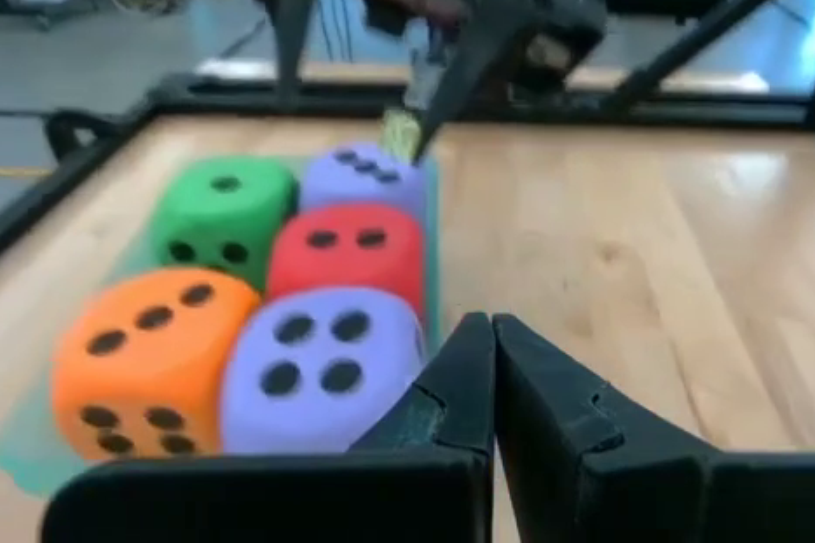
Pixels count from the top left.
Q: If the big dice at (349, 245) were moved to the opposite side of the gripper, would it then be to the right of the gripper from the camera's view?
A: yes
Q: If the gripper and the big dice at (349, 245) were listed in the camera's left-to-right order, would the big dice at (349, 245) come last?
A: no
